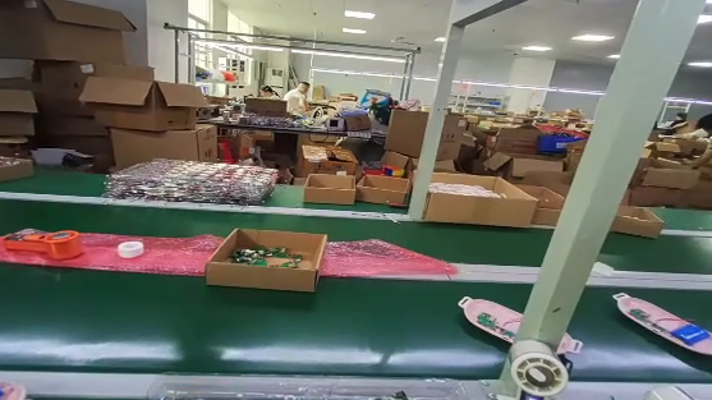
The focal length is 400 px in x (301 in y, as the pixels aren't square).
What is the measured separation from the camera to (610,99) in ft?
1.29

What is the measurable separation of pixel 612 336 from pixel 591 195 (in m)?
0.54

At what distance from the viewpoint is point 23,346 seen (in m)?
0.64

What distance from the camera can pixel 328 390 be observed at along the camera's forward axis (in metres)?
0.55

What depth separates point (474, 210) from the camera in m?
1.30

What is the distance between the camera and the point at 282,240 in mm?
972

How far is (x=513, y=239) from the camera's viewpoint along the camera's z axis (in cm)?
141.4

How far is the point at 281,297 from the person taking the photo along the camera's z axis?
81.8 cm

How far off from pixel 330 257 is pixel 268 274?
0.18m

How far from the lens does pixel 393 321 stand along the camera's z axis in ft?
2.48

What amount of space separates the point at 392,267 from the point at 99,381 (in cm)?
56.6

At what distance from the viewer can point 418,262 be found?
0.95 meters

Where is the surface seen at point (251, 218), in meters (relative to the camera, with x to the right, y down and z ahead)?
(-0.347, 0.076, 1.366)

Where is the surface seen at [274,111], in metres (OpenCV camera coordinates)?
(-0.759, -1.101, 3.678)

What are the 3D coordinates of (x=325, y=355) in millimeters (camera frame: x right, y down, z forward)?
(-45, 314, 651)
